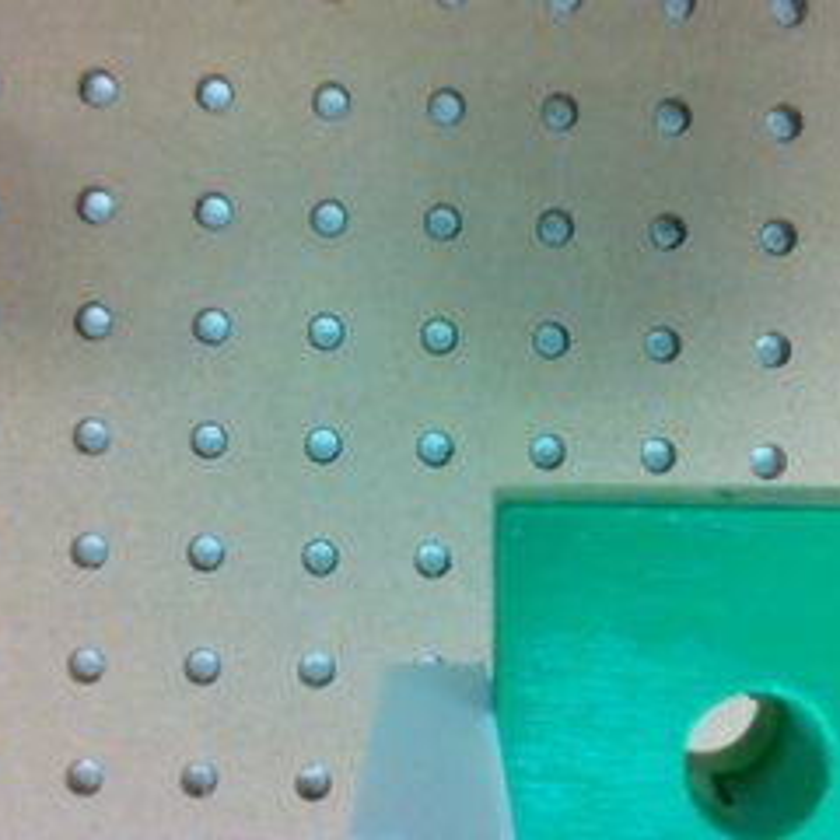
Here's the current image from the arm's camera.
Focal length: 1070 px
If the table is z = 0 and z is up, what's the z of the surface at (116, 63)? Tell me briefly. Measured up from the table, the surface at (116, 63) is at 0 millimeters.
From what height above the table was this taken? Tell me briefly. The lens's height over the table is 243 millimeters.
